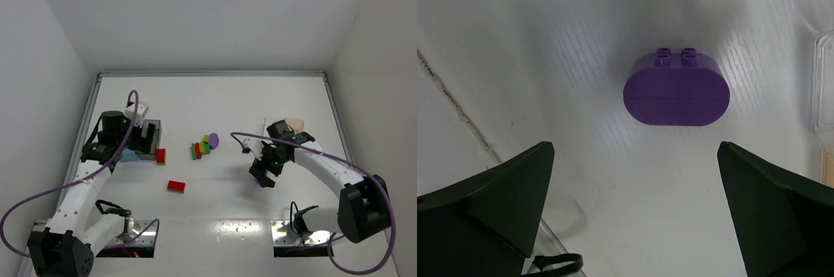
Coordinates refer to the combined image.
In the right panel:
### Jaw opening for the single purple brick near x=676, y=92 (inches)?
I'd say 2.3 inches.

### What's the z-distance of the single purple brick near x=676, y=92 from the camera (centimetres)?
Somewhere near 16.2 centimetres.

